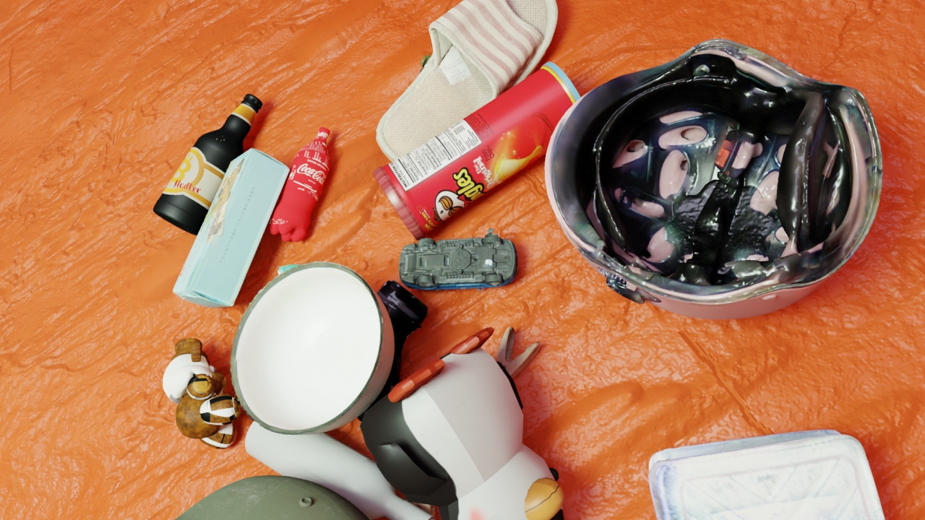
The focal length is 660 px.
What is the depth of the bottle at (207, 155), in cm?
79.5
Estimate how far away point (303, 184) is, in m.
0.738
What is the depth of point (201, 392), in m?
0.643
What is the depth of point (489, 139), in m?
0.645
